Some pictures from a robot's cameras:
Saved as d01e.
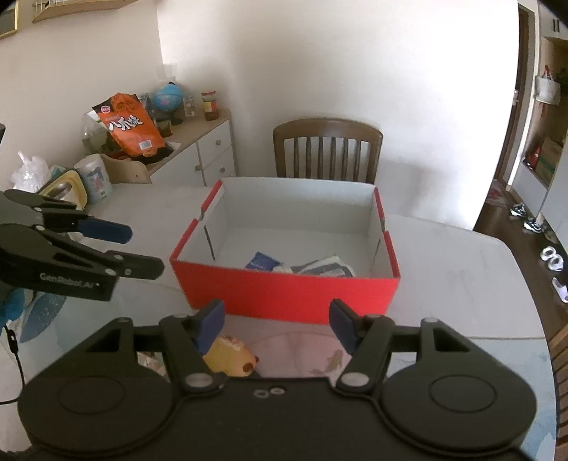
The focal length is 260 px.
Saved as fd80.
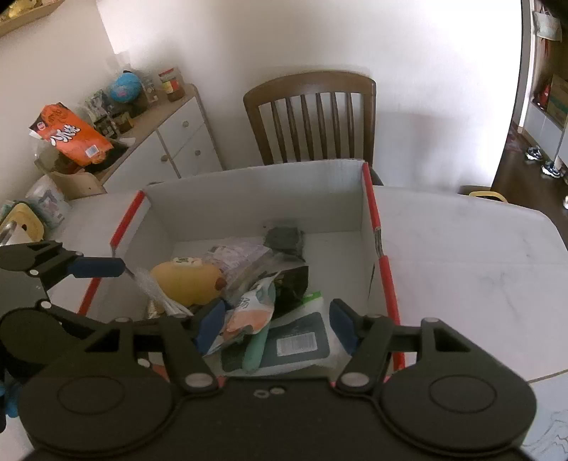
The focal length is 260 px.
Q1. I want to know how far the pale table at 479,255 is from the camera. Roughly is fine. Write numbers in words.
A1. twenty-seven centimetres

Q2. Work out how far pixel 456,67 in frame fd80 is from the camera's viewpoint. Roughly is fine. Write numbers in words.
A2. sixty-one centimetres

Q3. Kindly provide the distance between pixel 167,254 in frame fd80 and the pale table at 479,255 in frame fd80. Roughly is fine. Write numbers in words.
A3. forty-three centimetres

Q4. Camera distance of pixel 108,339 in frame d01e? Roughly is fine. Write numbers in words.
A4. seven centimetres

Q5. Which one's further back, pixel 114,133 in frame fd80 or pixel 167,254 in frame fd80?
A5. pixel 114,133 in frame fd80

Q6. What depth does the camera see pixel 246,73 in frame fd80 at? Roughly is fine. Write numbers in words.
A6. eighty-four centimetres

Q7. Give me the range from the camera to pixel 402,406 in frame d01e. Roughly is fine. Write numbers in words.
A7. four centimetres

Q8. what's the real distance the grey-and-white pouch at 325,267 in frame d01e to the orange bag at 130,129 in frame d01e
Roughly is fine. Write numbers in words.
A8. sixty-eight centimetres

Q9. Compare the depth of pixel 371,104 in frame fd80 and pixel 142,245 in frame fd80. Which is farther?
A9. pixel 371,104 in frame fd80

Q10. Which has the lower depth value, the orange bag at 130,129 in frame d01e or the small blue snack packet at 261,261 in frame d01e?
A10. the small blue snack packet

